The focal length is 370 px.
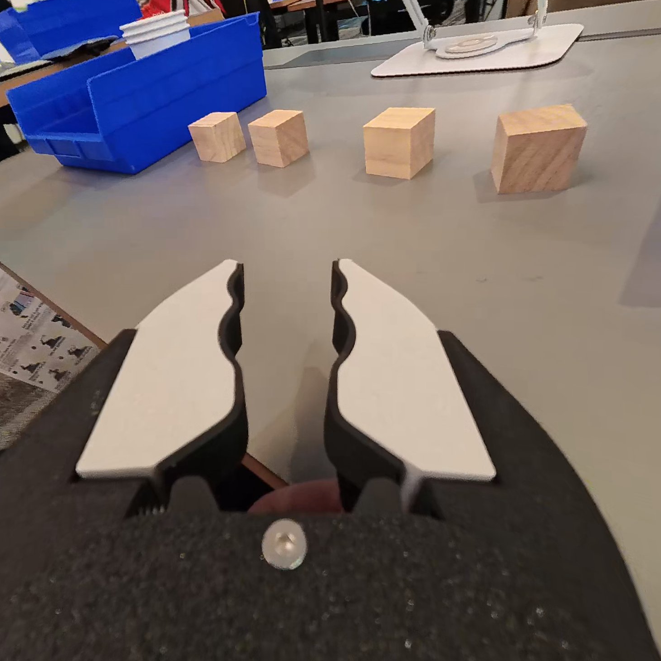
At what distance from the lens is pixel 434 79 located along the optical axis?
1.415ft

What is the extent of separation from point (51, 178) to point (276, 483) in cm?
52.5

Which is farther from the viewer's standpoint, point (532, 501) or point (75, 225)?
point (75, 225)

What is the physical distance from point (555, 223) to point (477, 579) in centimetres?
21.8

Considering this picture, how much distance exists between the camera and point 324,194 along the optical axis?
0.284m

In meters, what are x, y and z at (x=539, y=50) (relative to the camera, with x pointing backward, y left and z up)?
(-0.420, -0.238, 0.328)

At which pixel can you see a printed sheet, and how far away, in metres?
(19, 331), 0.626 metres

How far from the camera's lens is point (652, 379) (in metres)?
0.151

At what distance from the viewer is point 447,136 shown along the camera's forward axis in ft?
1.041

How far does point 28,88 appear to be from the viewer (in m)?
0.403

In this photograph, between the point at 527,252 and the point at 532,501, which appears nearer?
the point at 532,501

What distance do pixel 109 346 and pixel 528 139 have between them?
24.4cm

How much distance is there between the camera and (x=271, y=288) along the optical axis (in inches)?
8.50

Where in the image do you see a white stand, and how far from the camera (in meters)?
(481, 49), 0.446 meters

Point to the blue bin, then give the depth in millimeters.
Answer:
[146, 119], 366 millimeters

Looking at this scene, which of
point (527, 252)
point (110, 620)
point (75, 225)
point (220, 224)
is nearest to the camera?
point (110, 620)

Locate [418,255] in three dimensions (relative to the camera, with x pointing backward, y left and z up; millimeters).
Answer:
(-216, -49, 46)

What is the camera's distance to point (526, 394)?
153mm

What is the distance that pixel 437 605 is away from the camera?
50 mm

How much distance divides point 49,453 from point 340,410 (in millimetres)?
53

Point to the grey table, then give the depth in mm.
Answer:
(325, 232), 247 mm
